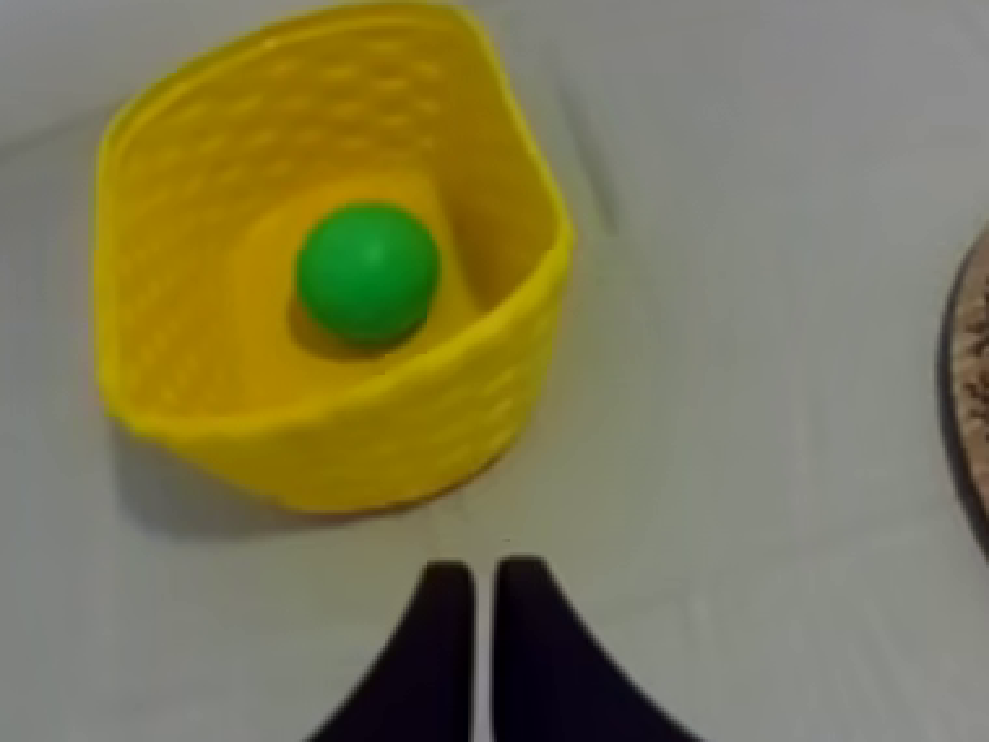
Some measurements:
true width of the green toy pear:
6.5 cm
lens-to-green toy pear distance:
44.9 cm
